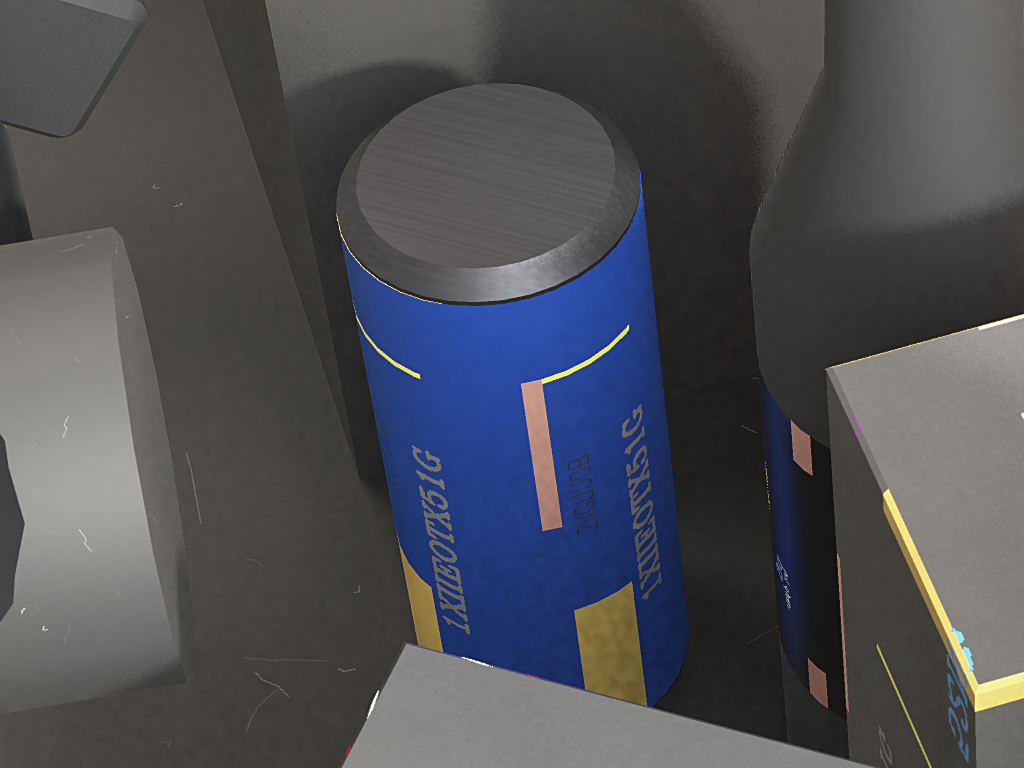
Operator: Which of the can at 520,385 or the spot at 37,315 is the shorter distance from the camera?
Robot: The spot at 37,315
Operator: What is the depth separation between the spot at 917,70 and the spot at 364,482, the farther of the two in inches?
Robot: Roughly 8.3 inches
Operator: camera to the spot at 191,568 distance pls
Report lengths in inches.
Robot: Roughly 31.5 inches
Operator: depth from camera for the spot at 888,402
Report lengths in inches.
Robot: Roughly 21.5 inches
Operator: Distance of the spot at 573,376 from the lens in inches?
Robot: Roughly 26.8 inches
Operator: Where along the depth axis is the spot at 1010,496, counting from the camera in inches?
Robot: Roughly 21.0 inches
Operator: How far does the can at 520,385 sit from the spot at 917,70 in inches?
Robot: Roughly 4.3 inches
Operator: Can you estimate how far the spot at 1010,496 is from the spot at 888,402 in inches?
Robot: Roughly 0.9 inches
